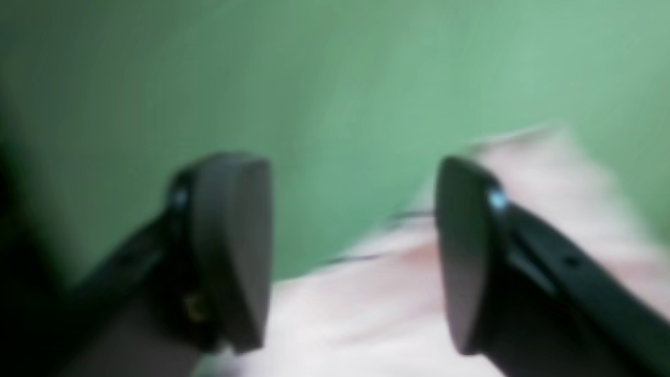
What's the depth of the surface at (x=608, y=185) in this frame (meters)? ~0.209 meters
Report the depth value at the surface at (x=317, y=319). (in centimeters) ~19.2 centimeters
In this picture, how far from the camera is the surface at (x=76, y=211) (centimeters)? ~24.4 centimeters
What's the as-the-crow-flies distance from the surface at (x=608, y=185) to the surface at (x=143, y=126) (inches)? ~9.3 inches
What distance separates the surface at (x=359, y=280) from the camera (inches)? ~7.8 inches
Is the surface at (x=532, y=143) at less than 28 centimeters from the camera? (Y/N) Y
